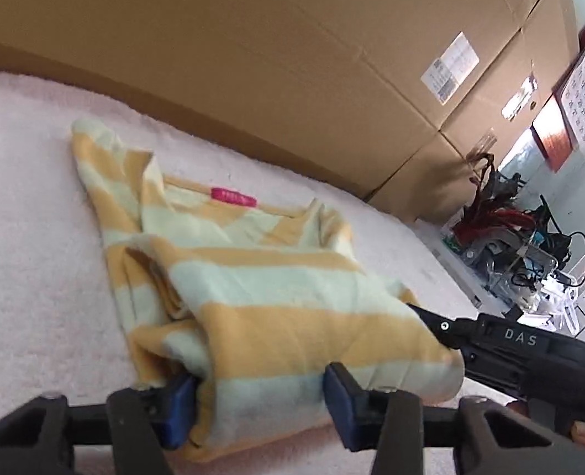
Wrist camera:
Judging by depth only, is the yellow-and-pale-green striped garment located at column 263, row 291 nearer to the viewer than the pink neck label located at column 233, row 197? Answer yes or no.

Yes.

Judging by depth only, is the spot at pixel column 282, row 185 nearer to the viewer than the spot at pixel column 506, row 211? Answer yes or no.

Yes.

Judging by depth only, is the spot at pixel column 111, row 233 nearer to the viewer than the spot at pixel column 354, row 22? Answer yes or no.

Yes.

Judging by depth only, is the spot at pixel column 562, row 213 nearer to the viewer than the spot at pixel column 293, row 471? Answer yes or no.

No.

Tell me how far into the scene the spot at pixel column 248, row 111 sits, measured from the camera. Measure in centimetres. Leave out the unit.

41.0

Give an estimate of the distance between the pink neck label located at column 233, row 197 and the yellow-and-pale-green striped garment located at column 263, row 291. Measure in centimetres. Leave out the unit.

18.0

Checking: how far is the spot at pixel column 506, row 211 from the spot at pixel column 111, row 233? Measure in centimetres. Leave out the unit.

69.0

